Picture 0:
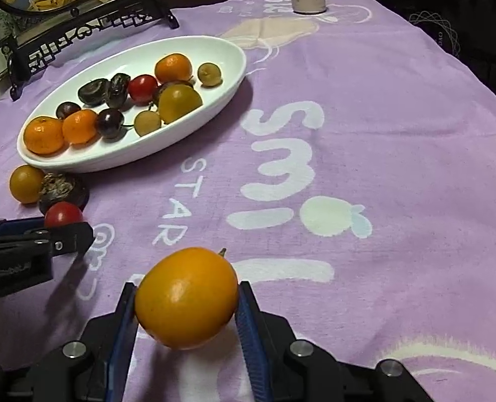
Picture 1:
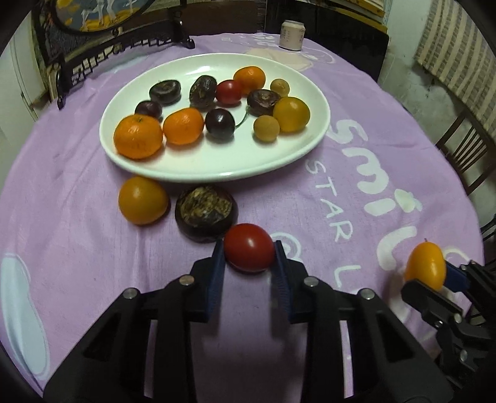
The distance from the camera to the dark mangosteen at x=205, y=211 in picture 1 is 115 millimeters.
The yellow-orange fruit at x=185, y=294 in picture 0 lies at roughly 96 millimeters from the camera.
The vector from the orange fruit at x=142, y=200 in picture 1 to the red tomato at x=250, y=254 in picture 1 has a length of 77 millimeters.
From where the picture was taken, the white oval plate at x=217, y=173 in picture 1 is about 117 millimeters away.
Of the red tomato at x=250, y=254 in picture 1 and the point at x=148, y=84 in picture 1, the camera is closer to the red tomato at x=250, y=254 in picture 1.
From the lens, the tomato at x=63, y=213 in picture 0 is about 175 millimeters away.
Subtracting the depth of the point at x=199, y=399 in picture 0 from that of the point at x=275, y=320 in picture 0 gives -24 millimeters.
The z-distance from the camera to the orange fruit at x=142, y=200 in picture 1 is 111 millimeters.
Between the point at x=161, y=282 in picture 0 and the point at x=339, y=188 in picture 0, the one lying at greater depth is the point at x=339, y=188 in picture 0.
